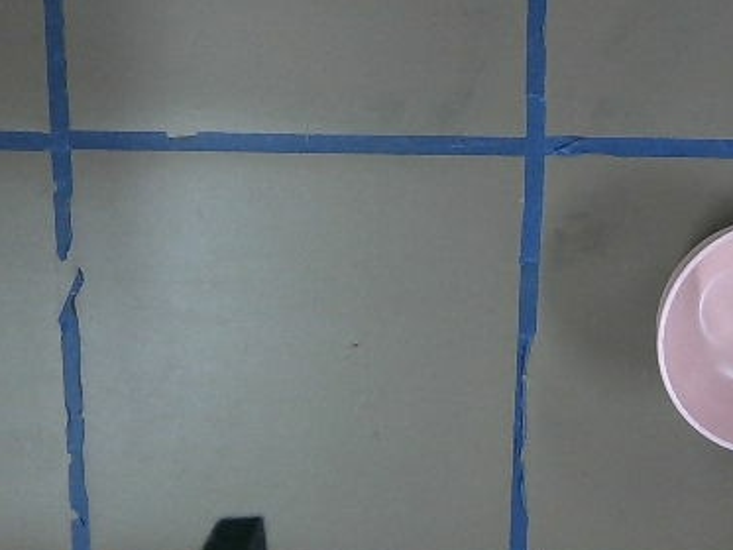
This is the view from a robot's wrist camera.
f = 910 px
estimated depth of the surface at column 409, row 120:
46.6 centimeters
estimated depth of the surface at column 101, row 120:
48.1 centimeters
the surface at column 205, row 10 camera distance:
46.2 centimeters
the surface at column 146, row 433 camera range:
52.0 centimeters
